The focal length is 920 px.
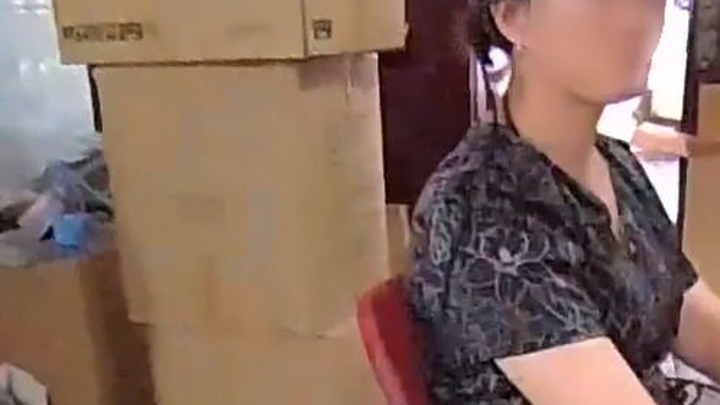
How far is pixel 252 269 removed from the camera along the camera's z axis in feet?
5.771

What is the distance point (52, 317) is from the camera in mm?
1909

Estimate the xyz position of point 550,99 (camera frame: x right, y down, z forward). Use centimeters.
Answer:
(19.1, -10.2, 93.6)

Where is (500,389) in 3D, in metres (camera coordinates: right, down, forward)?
(0.144, 0.192, 0.924)

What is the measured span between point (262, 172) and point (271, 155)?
38mm

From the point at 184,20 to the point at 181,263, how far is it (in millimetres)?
455

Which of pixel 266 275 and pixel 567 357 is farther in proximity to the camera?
pixel 266 275

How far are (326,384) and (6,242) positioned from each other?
695 mm

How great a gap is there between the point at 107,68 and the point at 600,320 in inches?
46.27

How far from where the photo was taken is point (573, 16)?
0.898 metres

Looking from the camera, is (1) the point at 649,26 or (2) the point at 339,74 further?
(2) the point at 339,74

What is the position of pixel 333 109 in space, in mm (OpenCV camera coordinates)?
(-49, -169, 1740)

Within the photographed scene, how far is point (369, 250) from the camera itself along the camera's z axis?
1836mm

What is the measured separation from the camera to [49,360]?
6.236 feet

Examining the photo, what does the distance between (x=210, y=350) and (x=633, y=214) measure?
1.035 m

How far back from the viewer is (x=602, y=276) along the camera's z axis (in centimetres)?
88.0

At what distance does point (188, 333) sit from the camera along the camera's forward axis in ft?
6.028

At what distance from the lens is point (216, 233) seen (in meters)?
1.774

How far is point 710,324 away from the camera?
3.484ft

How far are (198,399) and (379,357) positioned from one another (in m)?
1.031
